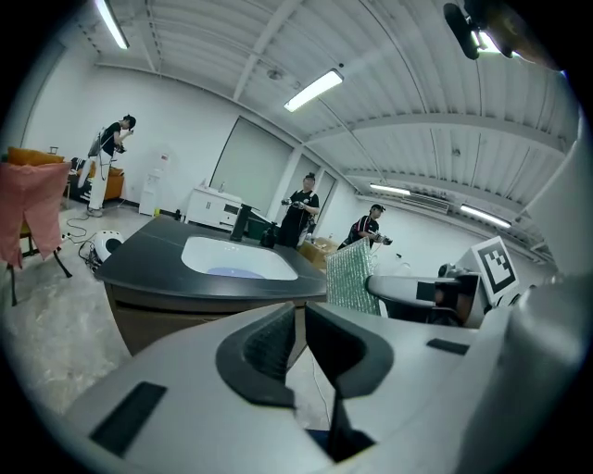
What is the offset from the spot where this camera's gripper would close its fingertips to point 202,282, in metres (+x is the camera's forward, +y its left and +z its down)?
(0.185, 0.241, 0.061)

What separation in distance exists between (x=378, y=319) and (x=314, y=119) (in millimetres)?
3270

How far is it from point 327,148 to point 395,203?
2.667 m

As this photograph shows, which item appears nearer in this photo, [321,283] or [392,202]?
[321,283]

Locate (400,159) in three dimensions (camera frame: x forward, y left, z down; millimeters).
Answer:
(2275, -2112, -1570)

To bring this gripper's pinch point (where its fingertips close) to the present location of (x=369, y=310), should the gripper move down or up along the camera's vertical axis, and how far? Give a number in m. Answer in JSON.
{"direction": "down", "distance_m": 0.038}

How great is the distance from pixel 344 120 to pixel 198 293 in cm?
301.0

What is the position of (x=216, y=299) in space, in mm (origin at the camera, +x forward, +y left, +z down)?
(277, 185, 145)

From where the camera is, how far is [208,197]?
2226 millimetres

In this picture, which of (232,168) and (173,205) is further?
(232,168)

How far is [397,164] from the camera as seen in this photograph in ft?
8.126

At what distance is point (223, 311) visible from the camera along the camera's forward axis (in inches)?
11.88

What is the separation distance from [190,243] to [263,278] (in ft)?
1.034

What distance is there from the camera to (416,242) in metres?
3.379

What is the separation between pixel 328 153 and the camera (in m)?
3.470

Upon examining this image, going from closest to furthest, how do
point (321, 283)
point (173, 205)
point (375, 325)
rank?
point (375, 325) < point (321, 283) < point (173, 205)

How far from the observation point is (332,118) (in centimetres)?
206.4

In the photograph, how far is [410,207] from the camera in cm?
337.9

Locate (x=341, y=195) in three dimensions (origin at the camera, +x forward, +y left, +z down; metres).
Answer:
(4.574, -1.499, -1.383)

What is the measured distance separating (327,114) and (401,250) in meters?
4.067

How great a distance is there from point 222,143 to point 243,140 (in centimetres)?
46.7

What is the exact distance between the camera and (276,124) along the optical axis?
2589mm

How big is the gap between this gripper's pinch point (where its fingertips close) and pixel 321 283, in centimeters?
49.2

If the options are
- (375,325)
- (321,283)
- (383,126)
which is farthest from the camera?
(383,126)

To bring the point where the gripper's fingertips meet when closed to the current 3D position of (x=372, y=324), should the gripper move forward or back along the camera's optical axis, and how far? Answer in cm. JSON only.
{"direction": "back", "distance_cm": 4.6}

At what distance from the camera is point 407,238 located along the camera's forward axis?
11.860ft

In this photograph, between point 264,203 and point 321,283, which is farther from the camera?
point 264,203
